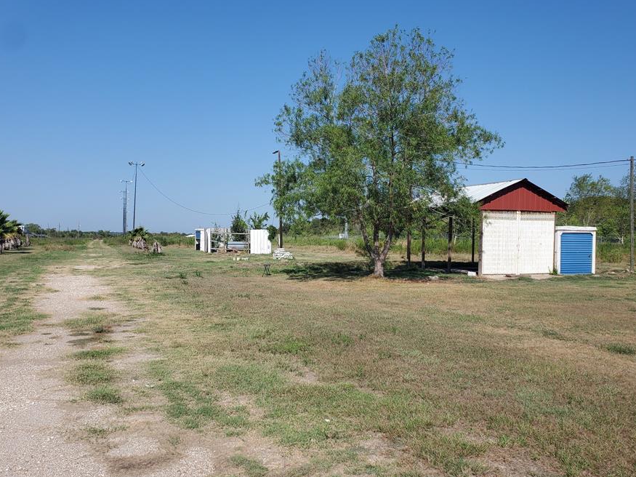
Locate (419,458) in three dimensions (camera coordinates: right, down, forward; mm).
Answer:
(859, 1855, 4521)

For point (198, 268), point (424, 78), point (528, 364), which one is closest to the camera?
point (528, 364)

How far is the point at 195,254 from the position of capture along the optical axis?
151ft

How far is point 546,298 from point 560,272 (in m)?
11.4

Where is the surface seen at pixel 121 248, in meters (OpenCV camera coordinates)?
(-22.14, 1.11, 61.01)

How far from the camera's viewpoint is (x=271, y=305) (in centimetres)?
1418

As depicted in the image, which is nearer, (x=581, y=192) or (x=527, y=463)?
(x=527, y=463)

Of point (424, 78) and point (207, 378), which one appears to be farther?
point (424, 78)

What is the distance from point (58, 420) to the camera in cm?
550

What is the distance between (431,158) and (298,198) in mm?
5550

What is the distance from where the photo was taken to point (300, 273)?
26.5 meters

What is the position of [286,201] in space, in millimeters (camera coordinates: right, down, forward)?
(-1281, -1503, 22290)

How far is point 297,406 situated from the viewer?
5920mm

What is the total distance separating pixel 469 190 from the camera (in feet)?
96.3

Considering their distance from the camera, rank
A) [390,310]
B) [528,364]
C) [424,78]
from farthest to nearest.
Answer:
[424,78]
[390,310]
[528,364]

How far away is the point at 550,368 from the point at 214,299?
9975mm

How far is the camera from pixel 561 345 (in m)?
9.11

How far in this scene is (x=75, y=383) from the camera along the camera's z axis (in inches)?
271

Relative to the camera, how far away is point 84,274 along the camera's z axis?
25312 millimetres

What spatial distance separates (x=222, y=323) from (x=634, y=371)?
7.54 metres

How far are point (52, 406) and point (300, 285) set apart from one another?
48.4ft

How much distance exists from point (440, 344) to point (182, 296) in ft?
31.3

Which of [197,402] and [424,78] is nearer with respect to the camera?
[197,402]
